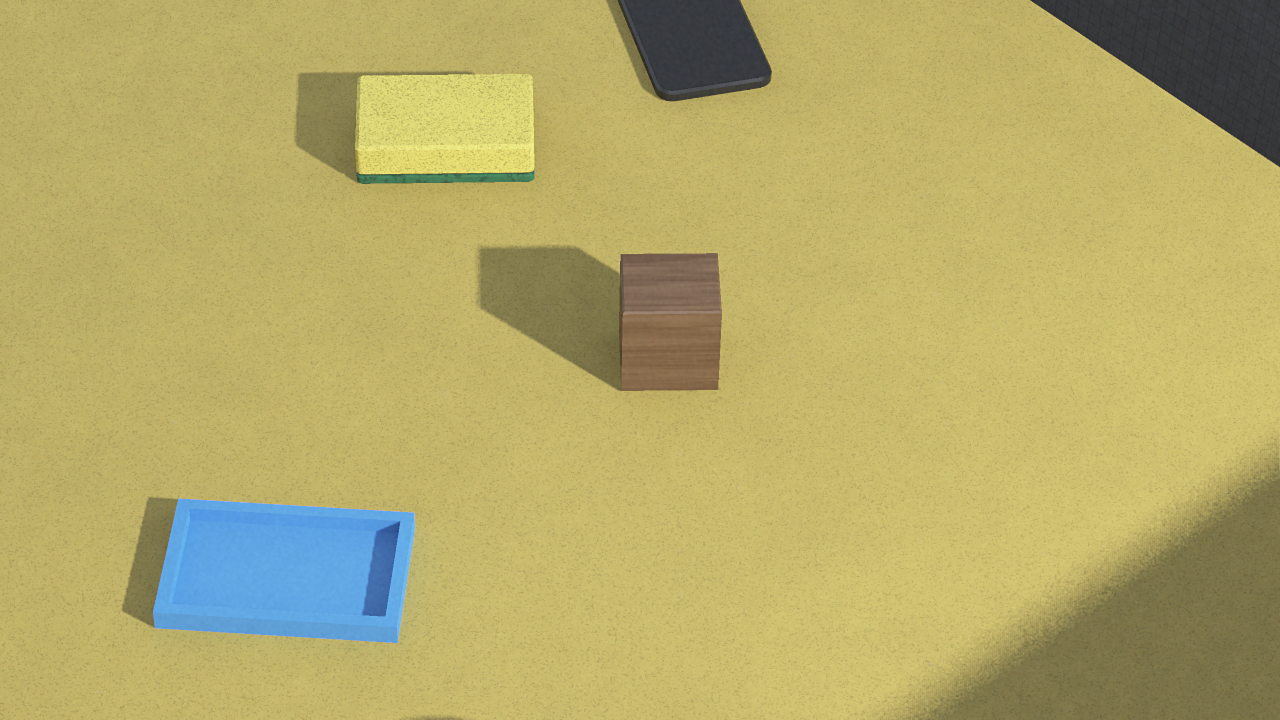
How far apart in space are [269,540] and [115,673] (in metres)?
0.107

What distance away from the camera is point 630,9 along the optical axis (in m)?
1.916

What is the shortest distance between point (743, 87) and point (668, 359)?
0.247m

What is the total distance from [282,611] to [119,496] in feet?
0.406

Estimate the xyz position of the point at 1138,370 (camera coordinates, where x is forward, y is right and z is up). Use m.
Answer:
(1.722, 0.262, -0.006)

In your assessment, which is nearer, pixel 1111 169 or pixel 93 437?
pixel 93 437

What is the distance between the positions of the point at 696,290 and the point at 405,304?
6.69 inches

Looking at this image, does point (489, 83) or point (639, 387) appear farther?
point (489, 83)

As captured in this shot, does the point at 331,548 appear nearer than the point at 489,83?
Yes

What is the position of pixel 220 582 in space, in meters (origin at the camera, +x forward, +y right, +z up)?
(1.601, -0.205, -0.109)

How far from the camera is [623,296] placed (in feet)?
5.486

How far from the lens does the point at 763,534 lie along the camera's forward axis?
1634 mm

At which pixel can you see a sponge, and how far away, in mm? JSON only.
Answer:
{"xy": [444, 128], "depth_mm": 1809}

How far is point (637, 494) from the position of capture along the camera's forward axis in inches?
65.04

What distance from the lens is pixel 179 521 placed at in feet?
5.307

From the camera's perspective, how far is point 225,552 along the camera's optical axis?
1615mm

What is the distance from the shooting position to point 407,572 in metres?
1.608

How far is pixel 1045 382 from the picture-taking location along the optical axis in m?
1.714
